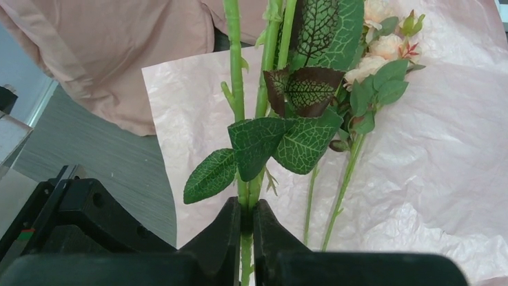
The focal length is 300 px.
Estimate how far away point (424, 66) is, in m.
0.419
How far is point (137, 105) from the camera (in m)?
0.528
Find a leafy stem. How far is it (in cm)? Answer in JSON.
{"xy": [356, 148], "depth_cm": 42.5}
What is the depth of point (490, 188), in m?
0.384
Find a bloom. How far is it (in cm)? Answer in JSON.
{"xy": [384, 48], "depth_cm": 41.0}
